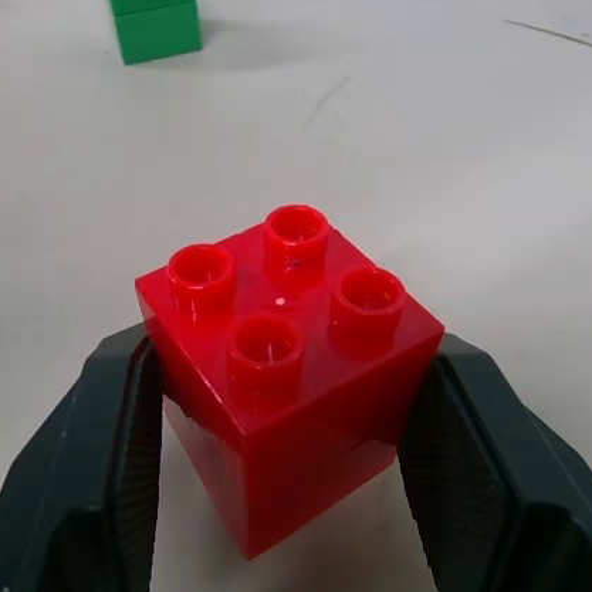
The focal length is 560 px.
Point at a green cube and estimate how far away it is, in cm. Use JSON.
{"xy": [166, 31], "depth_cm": 19.8}
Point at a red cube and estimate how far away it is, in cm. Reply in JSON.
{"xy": [297, 348], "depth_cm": 6.7}
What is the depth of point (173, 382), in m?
0.09
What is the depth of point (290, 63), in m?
0.19
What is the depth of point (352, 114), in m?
0.17
